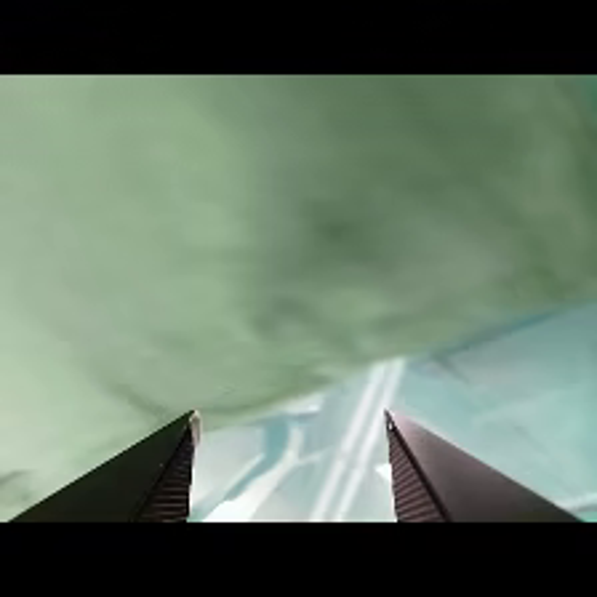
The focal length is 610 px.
- 3D dist the spot at (169, 414) to the spot at (169, 430) (centimetres): 10
- the spot at (169, 414) distance from lens (centimetres): 25
- nearer the camera, the spot at (217, 195) or the spot at (105, 497): spot at (105, 497)
- distance from the spot at (105, 497) to the spot at (313, 219) (centimetres): 8
- depth at the spot at (313, 219) (centimetres): 16
- the spot at (169, 430) observed depth (centimetres): 15
- the spot at (275, 166) distance to camera (centimetres): 15
- est. distance the spot at (123, 185) to the spot at (217, 195) (centimetres): 3
